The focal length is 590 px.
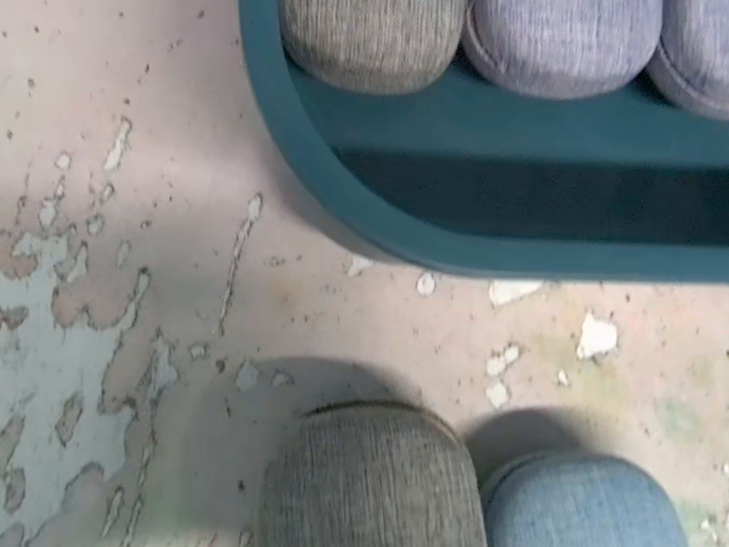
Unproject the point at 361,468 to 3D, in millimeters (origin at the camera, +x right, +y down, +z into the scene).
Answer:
(-1, 45, 150)

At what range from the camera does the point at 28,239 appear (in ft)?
0.552

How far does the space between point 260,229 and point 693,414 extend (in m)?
0.159

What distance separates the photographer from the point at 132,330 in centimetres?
17.2

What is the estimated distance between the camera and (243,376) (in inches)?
6.99

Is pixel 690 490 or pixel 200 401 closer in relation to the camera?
pixel 200 401

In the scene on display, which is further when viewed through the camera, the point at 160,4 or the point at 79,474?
the point at 160,4

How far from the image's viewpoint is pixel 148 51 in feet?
0.598

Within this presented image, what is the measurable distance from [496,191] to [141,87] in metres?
0.119

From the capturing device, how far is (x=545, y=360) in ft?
0.656

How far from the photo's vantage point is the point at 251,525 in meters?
0.173

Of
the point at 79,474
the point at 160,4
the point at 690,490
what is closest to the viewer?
the point at 79,474

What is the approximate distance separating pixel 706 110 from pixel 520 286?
0.081 metres

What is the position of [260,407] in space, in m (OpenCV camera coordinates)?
(-0.031, 0.037, 0.178)

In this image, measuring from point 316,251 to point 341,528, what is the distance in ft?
0.250

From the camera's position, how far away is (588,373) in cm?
20.3

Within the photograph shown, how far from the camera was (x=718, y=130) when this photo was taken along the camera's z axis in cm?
22.4

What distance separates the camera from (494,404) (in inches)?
7.64

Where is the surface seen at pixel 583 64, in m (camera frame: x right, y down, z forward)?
(0.064, -0.057, 0.174)

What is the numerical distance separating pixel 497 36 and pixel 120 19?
11.7 cm

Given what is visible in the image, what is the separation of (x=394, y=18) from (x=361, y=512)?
0.122 meters

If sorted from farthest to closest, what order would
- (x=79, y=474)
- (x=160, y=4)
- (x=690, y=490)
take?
(x=690, y=490), (x=160, y=4), (x=79, y=474)
